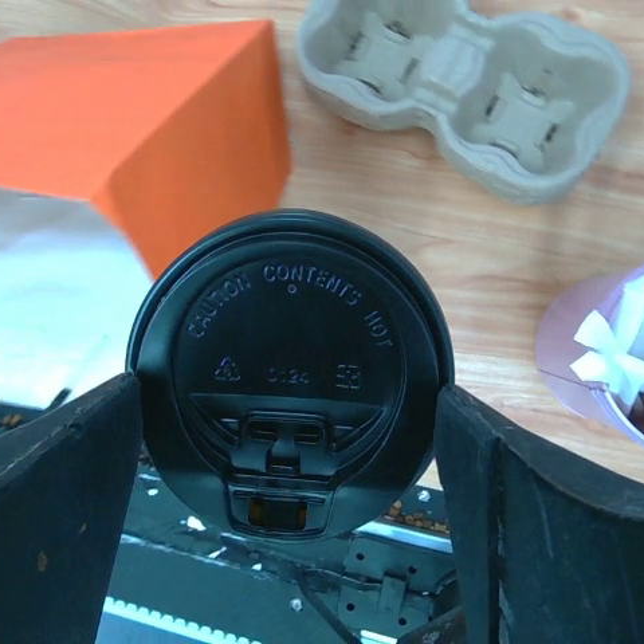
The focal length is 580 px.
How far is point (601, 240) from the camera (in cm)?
42.0
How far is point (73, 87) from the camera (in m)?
0.291
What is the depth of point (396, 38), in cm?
41.9
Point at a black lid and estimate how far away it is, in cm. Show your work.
Position in the image: (289, 361)
Opposite edges: (255, 215), (332, 536)
Size in pixels = sqrt((332 - 255)^2 + (536 - 215)^2) = 330 px
Actual size ≈ 8.5 cm
Distance = focal length * actual size / size in pixels = 580 * 8.5 / 330 = 14.9 cm
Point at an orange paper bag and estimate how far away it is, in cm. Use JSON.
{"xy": [128, 121], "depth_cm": 25.5}
